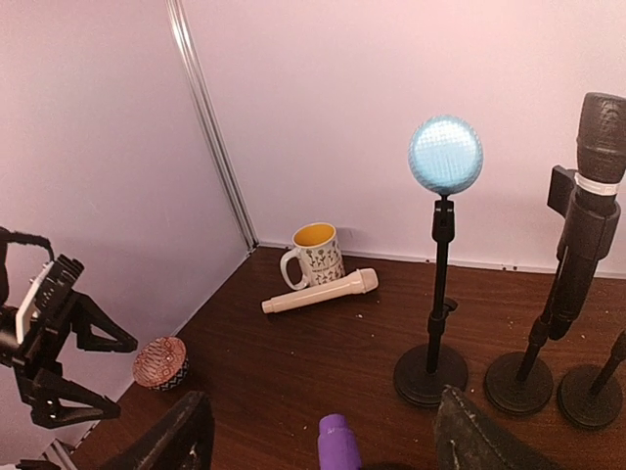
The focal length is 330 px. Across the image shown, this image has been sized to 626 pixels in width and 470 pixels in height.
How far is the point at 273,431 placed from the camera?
0.432 meters

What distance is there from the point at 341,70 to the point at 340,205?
0.299 metres

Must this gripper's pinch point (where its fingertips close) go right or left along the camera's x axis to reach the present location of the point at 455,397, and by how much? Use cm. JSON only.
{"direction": "right", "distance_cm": 3.8}

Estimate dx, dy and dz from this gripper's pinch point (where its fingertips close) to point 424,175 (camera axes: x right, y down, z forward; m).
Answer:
(0.052, -0.084, 0.070)

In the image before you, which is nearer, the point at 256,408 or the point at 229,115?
the point at 256,408

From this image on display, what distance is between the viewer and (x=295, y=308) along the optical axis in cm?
65.8

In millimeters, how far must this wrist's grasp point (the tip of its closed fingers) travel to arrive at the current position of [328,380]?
443

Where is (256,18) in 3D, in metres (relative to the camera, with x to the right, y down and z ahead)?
(-0.125, -0.439, 0.574)

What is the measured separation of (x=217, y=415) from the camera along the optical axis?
1.536 feet

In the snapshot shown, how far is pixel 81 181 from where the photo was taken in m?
0.508

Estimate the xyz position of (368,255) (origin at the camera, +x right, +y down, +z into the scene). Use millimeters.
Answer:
(119, 52, 780)

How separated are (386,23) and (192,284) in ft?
2.306

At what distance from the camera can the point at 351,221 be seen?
0.759 meters

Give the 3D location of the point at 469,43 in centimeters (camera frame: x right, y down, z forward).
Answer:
(25.0, -31.0, 44.4)

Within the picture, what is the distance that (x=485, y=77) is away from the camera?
46.5cm

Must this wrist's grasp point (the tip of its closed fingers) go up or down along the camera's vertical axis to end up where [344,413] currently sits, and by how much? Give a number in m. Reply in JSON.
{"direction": "down", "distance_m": 0.210}

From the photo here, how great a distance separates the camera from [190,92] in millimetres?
717

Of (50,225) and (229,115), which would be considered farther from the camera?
(229,115)

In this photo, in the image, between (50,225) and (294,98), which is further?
(294,98)

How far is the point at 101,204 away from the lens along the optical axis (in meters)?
0.551

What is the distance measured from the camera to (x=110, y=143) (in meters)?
0.554

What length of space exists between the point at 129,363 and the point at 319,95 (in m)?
0.691

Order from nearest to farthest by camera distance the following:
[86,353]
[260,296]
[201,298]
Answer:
1. [86,353]
2. [260,296]
3. [201,298]

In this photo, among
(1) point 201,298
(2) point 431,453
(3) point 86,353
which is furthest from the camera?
(1) point 201,298

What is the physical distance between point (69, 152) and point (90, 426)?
0.539 metres

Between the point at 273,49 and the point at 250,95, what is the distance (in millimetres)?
123

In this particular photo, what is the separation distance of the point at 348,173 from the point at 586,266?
1.734 ft
